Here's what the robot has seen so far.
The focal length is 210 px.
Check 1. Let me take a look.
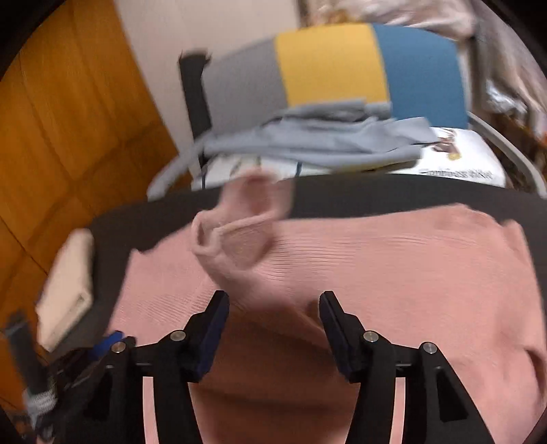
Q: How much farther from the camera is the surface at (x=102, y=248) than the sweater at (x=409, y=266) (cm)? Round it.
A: 28 centimetres
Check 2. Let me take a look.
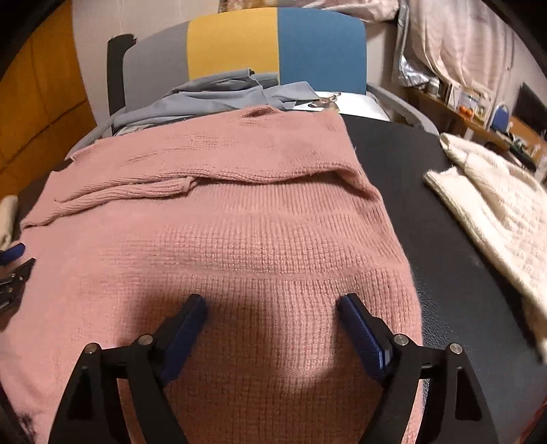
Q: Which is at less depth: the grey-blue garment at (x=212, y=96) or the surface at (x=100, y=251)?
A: the surface at (x=100, y=251)
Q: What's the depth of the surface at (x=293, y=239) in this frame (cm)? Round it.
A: 14 centimetres
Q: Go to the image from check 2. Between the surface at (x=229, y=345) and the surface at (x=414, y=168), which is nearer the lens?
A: the surface at (x=229, y=345)
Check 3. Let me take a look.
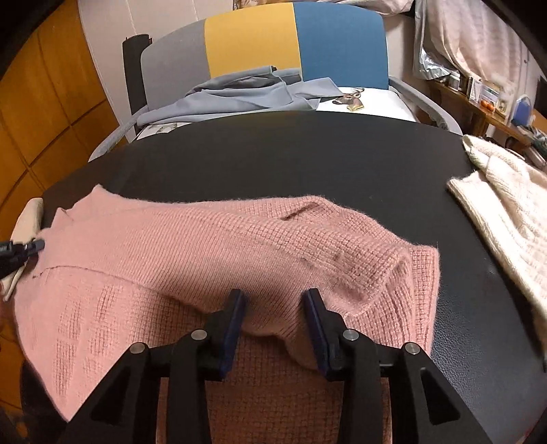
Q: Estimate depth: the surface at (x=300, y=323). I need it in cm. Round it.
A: 11 centimetres
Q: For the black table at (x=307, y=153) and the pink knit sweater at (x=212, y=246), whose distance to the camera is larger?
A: the black table
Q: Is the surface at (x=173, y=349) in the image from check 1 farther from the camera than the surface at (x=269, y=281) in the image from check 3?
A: nope
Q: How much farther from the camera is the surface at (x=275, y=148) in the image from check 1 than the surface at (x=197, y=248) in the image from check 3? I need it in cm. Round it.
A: 47 centimetres
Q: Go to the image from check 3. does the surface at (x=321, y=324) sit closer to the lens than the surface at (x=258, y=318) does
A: yep
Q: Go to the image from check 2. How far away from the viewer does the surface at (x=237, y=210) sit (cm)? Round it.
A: 16 centimetres
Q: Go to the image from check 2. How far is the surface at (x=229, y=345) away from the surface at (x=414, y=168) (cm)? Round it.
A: 29 centimetres
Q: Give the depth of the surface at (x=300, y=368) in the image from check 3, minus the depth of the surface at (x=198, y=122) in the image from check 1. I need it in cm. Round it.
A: -80 centimetres
